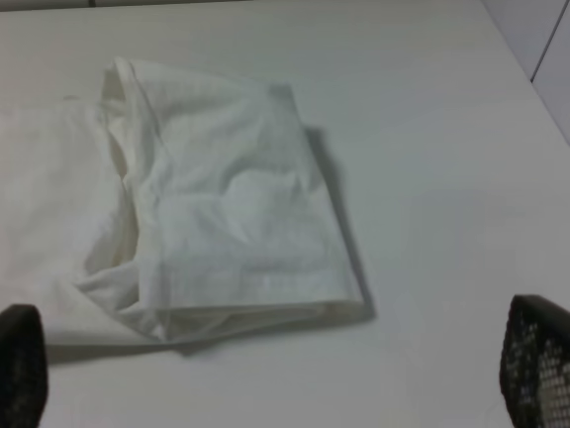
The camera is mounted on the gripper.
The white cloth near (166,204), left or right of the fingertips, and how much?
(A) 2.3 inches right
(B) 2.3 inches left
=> B
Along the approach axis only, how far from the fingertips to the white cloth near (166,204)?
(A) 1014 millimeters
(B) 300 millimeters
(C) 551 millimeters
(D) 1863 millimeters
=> B
